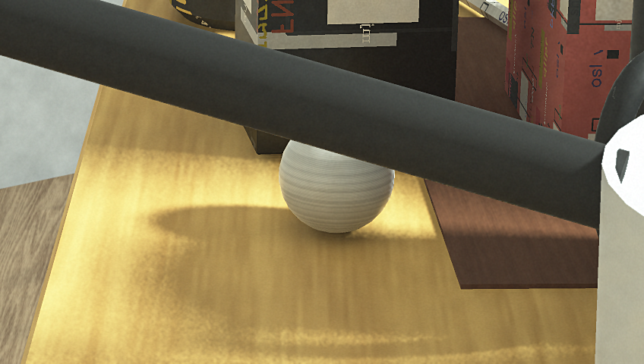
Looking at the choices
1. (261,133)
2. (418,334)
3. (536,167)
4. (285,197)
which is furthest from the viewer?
(261,133)

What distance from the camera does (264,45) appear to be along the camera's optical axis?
0.879 metres

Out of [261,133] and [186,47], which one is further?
[261,133]

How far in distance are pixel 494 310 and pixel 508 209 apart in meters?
0.091

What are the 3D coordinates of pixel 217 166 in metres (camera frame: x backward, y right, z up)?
(-0.885, -0.039, 0.006)

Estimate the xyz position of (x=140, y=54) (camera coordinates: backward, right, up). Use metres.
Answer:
(-0.627, -0.048, 0.034)

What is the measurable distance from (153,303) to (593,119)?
0.195 m

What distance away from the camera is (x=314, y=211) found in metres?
0.803

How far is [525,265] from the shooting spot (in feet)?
2.593

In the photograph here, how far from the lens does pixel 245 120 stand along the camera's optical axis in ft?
2.059

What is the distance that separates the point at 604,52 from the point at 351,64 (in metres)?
0.096

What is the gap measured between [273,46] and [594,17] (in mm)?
119

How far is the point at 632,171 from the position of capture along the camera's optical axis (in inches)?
24.83

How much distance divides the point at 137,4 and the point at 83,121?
2593 mm

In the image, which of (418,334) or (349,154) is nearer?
(349,154)

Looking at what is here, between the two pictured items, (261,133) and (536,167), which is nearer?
(536,167)

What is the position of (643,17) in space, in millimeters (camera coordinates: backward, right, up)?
(-731, 99, 51)

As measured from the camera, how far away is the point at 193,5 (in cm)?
106.2

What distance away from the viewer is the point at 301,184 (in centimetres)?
80.1

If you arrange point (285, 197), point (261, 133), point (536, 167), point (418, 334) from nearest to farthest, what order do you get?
point (536, 167), point (418, 334), point (285, 197), point (261, 133)

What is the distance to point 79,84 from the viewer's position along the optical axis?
3.657 meters

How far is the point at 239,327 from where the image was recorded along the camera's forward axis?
0.739 metres

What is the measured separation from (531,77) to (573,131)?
6.0 cm
